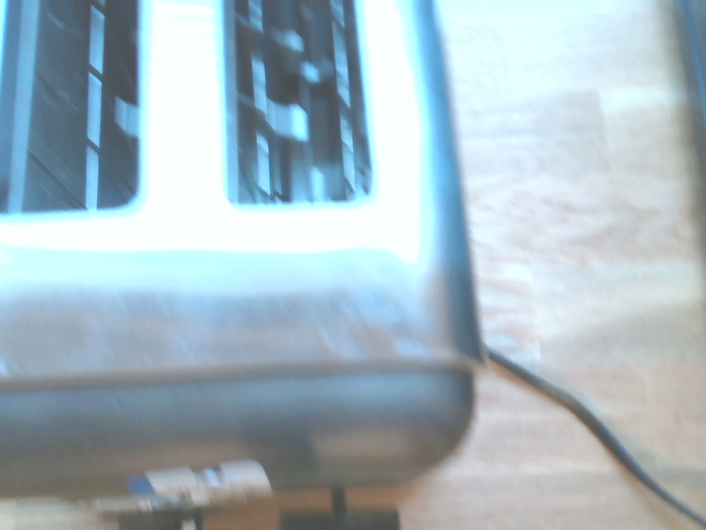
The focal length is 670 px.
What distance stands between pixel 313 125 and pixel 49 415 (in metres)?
0.153

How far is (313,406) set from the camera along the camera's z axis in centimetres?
15.4

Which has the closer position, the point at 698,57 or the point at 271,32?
the point at 271,32

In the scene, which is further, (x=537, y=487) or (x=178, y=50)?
(x=537, y=487)

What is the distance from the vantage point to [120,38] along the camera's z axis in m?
0.254

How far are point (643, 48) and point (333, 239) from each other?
0.314m

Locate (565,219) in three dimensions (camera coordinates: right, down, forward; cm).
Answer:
(11.5, -2.6, 36.2)

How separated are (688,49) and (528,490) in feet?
0.884

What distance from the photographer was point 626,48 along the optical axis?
393mm

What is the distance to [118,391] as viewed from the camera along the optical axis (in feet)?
0.497

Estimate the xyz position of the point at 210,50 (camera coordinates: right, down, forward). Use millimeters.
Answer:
(-37, -56, 174)

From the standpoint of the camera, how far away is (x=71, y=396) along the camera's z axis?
0.497 feet

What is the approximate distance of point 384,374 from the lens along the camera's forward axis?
156mm

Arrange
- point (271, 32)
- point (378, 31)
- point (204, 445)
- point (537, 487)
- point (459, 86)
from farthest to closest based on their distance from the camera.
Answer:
point (459, 86) → point (537, 487) → point (271, 32) → point (378, 31) → point (204, 445)

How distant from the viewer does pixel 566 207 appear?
364mm

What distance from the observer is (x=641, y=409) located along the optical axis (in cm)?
33.5

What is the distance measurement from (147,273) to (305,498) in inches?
7.40
